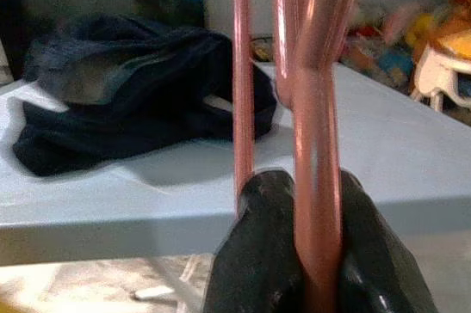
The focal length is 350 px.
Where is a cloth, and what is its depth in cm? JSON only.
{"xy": [149, 105], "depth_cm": 34.8}
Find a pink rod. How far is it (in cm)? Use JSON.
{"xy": [317, 217], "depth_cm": 6.0}
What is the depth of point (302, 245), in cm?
6.0
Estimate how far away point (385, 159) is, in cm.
37.7
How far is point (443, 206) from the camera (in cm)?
32.0
